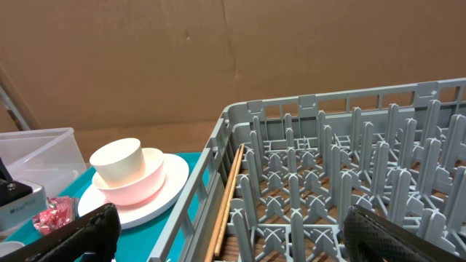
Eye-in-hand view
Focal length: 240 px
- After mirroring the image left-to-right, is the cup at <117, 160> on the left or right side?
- right
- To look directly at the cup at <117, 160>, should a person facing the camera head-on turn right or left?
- right
